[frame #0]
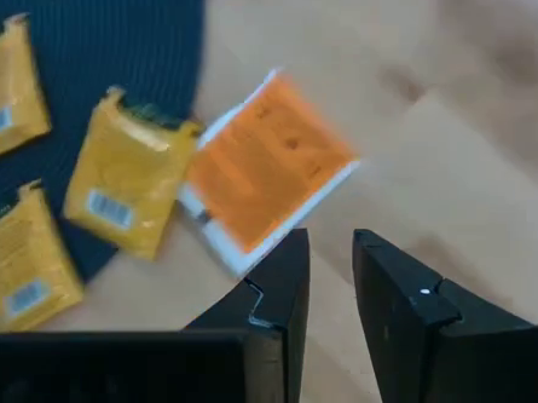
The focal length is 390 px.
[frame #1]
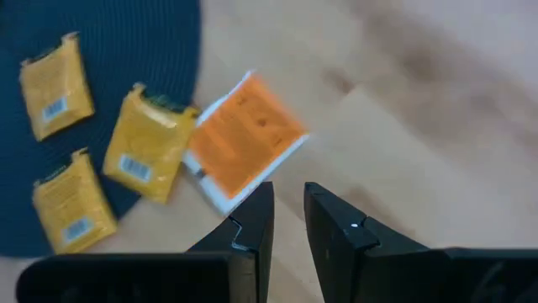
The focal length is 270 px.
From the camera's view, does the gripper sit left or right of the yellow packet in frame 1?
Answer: Right.
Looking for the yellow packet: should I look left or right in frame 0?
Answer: Left.
